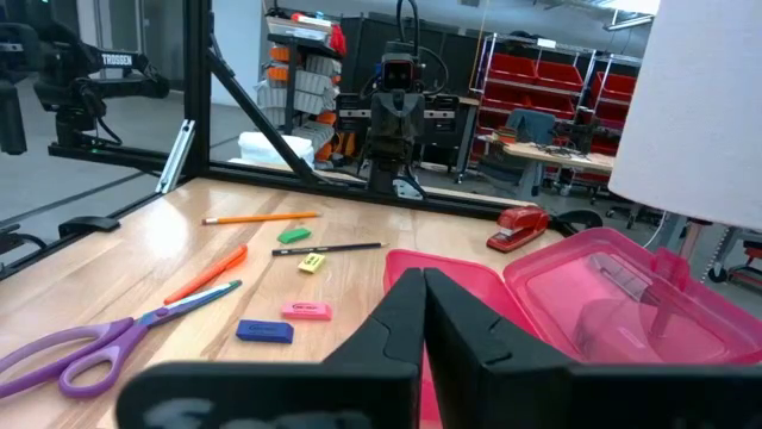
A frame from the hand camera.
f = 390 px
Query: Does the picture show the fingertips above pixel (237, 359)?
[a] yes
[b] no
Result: a
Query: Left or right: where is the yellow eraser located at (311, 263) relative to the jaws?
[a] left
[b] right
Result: a
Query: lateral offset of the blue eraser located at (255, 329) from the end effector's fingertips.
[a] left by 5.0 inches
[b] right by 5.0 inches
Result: a
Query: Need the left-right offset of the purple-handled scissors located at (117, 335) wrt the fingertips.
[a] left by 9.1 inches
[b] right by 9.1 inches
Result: a
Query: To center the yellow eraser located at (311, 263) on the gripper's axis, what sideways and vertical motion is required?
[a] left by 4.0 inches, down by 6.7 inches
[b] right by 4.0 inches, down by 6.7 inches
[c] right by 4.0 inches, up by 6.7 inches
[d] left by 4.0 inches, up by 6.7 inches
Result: a
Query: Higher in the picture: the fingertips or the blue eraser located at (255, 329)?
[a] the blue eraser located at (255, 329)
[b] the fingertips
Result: b
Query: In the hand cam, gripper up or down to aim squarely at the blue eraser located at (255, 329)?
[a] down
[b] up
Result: a
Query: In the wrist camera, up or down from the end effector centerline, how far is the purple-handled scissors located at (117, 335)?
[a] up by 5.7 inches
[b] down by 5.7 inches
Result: b
